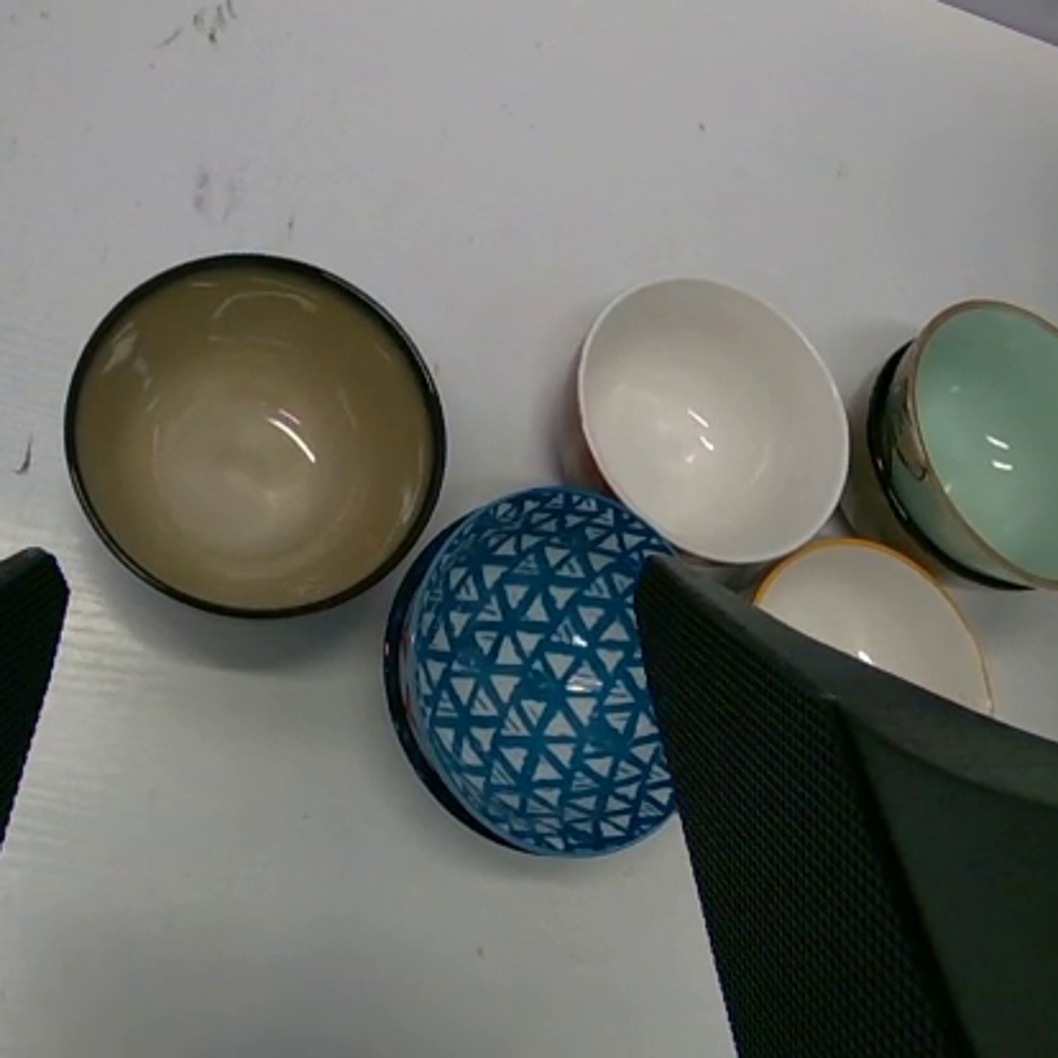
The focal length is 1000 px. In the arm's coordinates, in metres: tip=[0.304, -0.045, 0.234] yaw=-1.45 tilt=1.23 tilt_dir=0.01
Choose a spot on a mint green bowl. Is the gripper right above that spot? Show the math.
Mint green bowl: at (1015, 471)
Going straight down, the gripper lands at: (188, 703)
Offset right in the picture ≈ 0.344 m
Offset up in the picture ≈ 0.106 m
Picture right, in the arm's axes = (cos(yaw), sin(yaw)) = (cos(-1.45), sin(-1.45)) = (0.121, -0.993)
Picture up, in the arm's axes = (-sin(yaw), cos(yaw)) = (0.993, 0.121)
Move = offset right × picture right + offset up × picture up = 0.344 × (0.121, -0.993) + 0.106 × (0.993, 0.121) = (0.147, -0.329) m
Goal = tip + move = (0.304, -0.045) + (0.147, -0.329) = (0.451, -0.374) m
Length of the move = √(0.147² + (-0.329)²) = 0.360 m
Lined up (within 0.02 m)? 0.360 ≥ 0.02, so no
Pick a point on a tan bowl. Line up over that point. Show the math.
Tan bowl: at (254, 422)
Going straight down, the gripper lands at: (188, 703)
Offset right in the picture ≈ 0.015 m
Offset up in the picture ≈ 0.100 m
Picture right, in the arm's axes = (cos(yaw), sin(yaw)) = (cos(-1.45), sin(-1.45)) = (0.121, -0.993)
Picture up, in the arm's axes = (-sin(yaw), cos(yaw)) = (0.993, 0.121)
Move = offset right × picture right + offset up × picture up = 0.015 × (0.121, -0.993) + 0.100 × (0.993, 0.121) = (0.101, -0.003) m
Goal = tip + move = (0.304, -0.045) + (0.101, -0.003) = (0.405, -0.048) m
Length of the move = √(0.101² + (-0.003)²) = 0.101 m
Already lined up (within 0.02 m)? 0.101 ≥ 0.02, so no
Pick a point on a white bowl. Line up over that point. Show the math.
White bowl: at (709, 407)
Going straight down, the gripper lands at: (188, 703)
Offset right in the picture ≈ 0.208 m
Offset up in the picture ≈ 0.128 m
Picture right, in the arm's axes = (cos(yaw), sin(yaw)) = (cos(-1.45), sin(-1.45)) = (0.121, -0.993)
Picture up, in the arm's axes = (-sin(yaw), cos(yaw)) = (0.993, 0.121)
Move = offset right × picture right + offset up × picture up = 0.208 × (0.121, -0.993) + 0.128 × (0.993, 0.121) = (0.152, -0.191) m
Goal = tip + move = (0.304, -0.045) + (0.152, -0.191) = (0.456, -0.236) m
Length of the move = √(0.152² + (-0.191)²) = 0.244 m
Already lined up (within 0.02 m)? 0.244 ≥ 0.02, so no
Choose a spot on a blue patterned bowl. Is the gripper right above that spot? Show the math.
Blue patterned bowl: at (532, 716)
Going straight down, the gripper lands at: (188, 703)
Offset right in the picture ≈ 0.123 m
Offset up in the picture ≈ -0.003 m
Picture right, in the arm's axes = (cos(yaw), sin(yaw)) = (cos(-1.45), sin(-1.45)) = (0.121, -0.993)
Picture up, in the arm's axes = (-sin(yaw), cos(yaw)) = (0.993, 0.121)
Move = offset right × picture right + offset up × picture up = 0.123 × (0.121, -0.993) + (-0.003) × (0.993, 0.121) = (0.012, -0.123) m
Goal = tip + move = (0.304, -0.045) + (0.012, -0.123) = (0.316, -0.168) m
Length of the move = √(0.012² + (-0.123)²) = 0.124 m
Lined up (within 0.02 m)? 0.124 ≥ 0.02, so no
